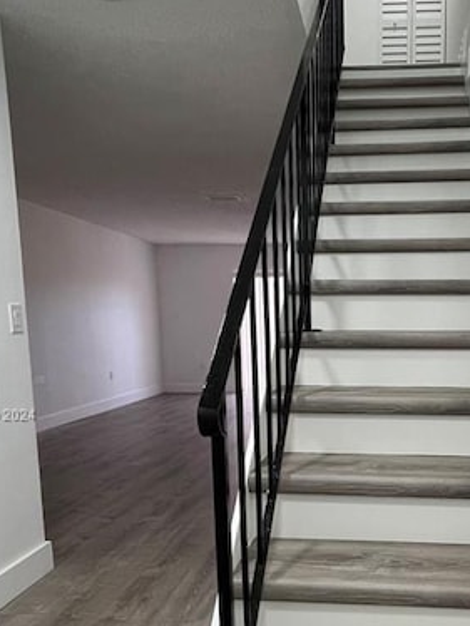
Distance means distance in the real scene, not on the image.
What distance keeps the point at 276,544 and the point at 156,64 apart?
2375 millimetres

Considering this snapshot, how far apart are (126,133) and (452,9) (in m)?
2.61

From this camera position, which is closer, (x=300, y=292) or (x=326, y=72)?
(x=300, y=292)

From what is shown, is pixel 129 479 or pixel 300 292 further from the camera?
pixel 129 479

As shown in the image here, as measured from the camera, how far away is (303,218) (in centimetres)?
234

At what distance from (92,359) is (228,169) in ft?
11.2

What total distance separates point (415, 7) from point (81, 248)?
443 cm

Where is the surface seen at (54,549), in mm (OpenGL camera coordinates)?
(-892, -1226, -3040)

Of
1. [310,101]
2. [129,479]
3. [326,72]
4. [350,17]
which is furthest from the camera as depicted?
[350,17]

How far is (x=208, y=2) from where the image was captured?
252 centimetres

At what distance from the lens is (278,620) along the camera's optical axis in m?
1.35

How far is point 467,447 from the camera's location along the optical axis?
1749 mm

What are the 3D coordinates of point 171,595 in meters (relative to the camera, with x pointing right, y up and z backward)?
(-0.27, -1.21, -2.43)

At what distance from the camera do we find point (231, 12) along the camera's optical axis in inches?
102

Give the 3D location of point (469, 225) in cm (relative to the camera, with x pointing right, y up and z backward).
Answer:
(107, 38, -260)

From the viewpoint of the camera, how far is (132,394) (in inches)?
340

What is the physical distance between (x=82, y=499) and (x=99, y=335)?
4.02m

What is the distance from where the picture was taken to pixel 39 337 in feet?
21.3

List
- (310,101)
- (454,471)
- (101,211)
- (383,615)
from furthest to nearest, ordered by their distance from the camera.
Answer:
(101,211) > (310,101) > (454,471) > (383,615)

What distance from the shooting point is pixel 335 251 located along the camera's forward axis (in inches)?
98.7

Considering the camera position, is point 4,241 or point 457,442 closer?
point 457,442

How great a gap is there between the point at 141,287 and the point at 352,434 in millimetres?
7579

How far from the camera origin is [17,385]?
2742 millimetres
